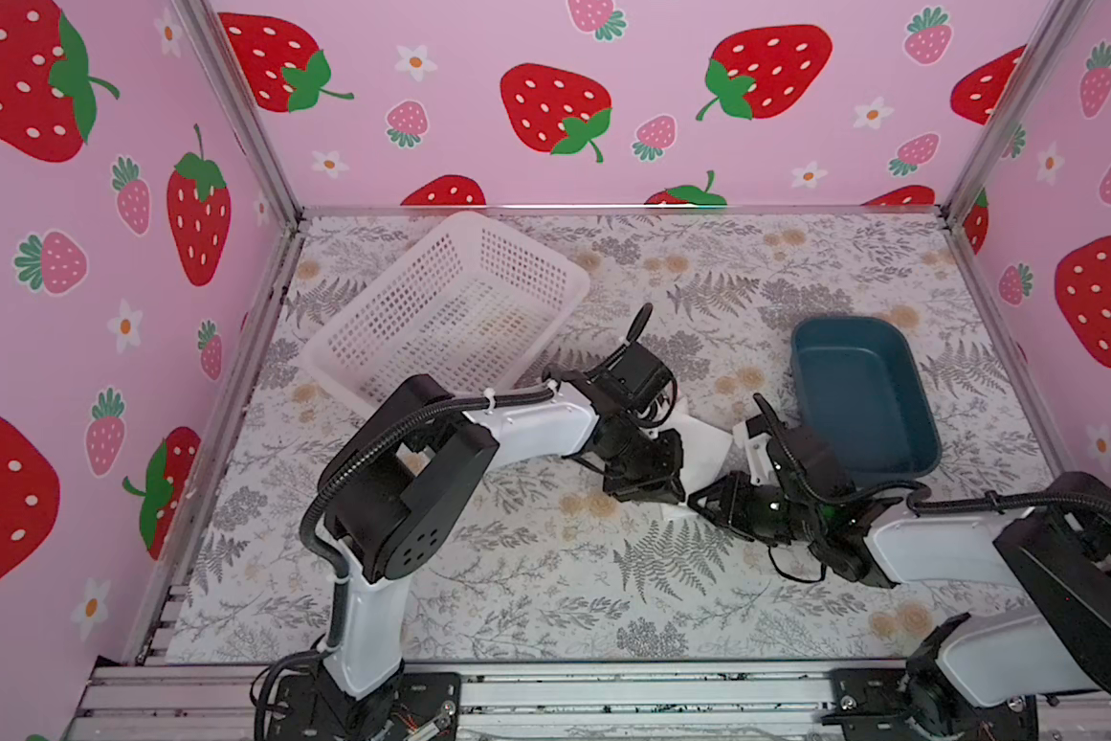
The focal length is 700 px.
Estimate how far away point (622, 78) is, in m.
1.09
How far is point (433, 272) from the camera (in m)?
1.08
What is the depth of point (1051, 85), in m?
1.04
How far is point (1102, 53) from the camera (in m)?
0.93
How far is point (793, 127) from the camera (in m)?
1.15
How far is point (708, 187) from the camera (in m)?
1.25
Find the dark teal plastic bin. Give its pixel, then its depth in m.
(859, 383), 1.010 m
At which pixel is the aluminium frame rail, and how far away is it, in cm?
(418, 720), 73.9 cm
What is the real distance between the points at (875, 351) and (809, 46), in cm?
46.6
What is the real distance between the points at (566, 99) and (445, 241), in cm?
29.7
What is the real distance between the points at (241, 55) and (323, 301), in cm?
38.8
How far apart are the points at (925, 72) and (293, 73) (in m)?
0.97
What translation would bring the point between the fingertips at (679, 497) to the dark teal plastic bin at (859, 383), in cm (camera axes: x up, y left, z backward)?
12.8, -27.6, -11.6
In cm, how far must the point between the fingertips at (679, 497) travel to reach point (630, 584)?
12.2
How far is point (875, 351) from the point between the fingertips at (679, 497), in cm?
37.7
